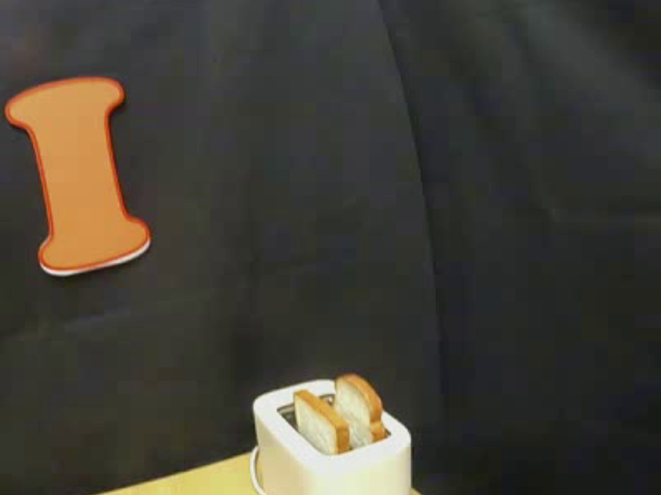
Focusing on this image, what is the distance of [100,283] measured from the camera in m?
0.690

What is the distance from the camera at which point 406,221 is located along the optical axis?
2.972 feet

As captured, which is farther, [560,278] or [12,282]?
[560,278]

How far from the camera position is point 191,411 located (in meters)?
0.767

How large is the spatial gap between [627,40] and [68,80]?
762mm

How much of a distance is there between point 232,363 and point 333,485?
0.374 meters

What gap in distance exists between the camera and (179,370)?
0.754 m

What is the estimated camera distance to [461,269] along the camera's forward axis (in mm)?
858

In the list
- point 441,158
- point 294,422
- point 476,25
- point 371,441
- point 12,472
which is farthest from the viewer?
point 441,158

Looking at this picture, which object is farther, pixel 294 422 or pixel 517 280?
pixel 517 280

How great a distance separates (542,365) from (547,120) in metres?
0.403

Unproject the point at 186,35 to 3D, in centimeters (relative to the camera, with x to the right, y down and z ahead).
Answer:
(-19.4, -36.3, 71.6)

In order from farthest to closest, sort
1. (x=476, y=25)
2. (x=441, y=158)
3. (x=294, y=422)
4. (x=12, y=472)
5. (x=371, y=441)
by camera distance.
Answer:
1. (x=441, y=158)
2. (x=476, y=25)
3. (x=12, y=472)
4. (x=294, y=422)
5. (x=371, y=441)

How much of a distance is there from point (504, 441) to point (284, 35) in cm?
81.7

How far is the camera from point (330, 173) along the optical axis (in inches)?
32.95

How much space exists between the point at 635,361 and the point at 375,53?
671 millimetres

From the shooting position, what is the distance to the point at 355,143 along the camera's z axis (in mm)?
853

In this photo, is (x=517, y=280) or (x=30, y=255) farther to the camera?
(x=517, y=280)

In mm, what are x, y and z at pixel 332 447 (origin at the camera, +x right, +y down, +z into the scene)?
(8, 221, 491)

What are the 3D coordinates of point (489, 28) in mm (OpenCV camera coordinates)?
(262, -387, 744)

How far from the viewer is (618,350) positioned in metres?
0.657

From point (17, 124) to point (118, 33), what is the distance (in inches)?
8.20

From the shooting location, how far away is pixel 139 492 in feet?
2.171
